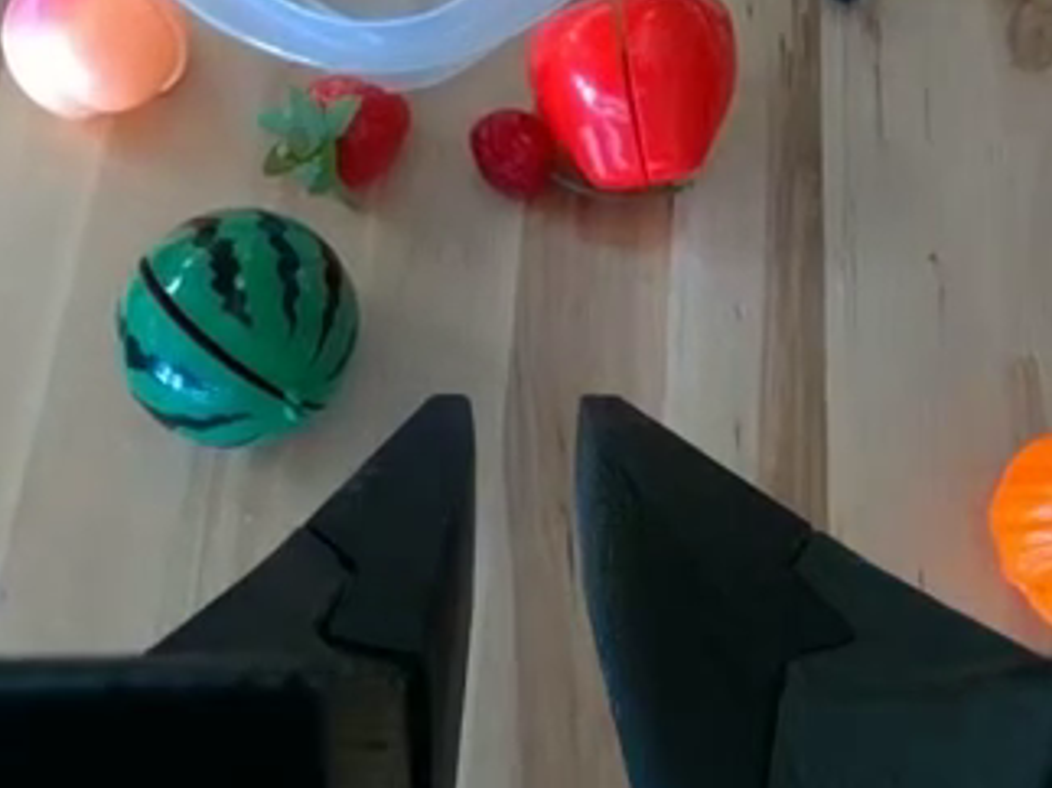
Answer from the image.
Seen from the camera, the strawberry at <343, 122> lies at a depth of 12 in.
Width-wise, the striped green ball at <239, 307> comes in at 2 in.
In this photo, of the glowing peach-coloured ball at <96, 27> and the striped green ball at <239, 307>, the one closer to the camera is the striped green ball.
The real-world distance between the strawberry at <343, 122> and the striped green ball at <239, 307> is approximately 3 in.
